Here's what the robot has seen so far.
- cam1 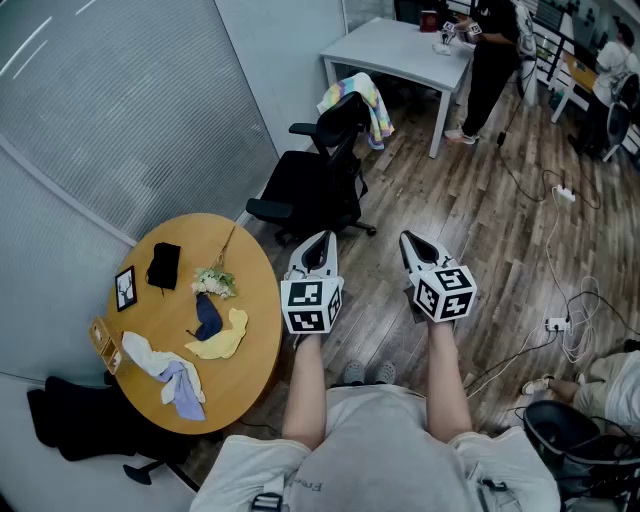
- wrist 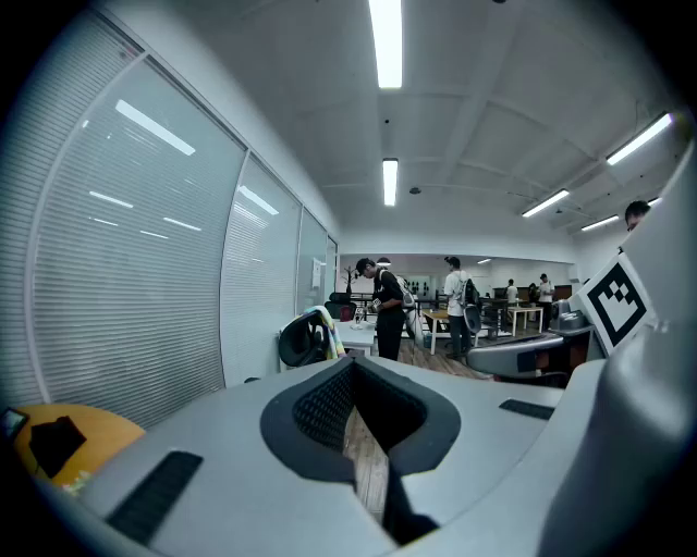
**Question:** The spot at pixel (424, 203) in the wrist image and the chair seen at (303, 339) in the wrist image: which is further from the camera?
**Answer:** spot at pixel (424, 203) in the wrist image

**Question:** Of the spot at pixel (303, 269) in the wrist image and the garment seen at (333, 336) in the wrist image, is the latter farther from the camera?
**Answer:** no

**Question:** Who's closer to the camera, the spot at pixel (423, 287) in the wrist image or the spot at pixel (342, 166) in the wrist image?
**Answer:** spot at pixel (342, 166) in the wrist image

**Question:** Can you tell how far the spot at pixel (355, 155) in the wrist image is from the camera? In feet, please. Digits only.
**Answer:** 8.1

